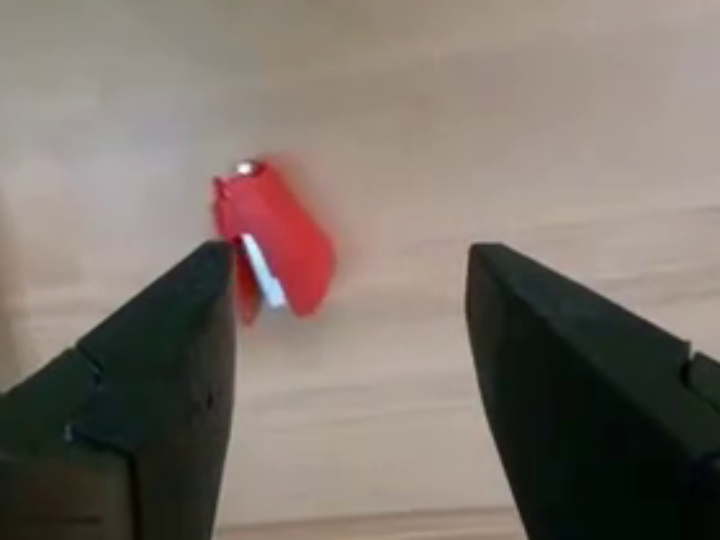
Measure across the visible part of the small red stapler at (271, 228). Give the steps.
True size ≈ 4.1 cm
Endpoints: (251, 159), (297, 315)
Apparent size = √((297 - 251)² + (315 - 159)²) = 163 px
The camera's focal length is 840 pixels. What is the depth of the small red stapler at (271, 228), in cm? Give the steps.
Depth = focal length × true size / apparent size = 840 × 4.1 / 163 = 21.1 cm
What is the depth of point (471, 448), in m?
0.225
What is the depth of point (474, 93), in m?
0.207
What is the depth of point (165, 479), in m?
0.070
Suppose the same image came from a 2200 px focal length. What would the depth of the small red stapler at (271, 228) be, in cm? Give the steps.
Depth = focal length × true size / apparent size = 2200 × 4.1 / 163 = 55.3 cm
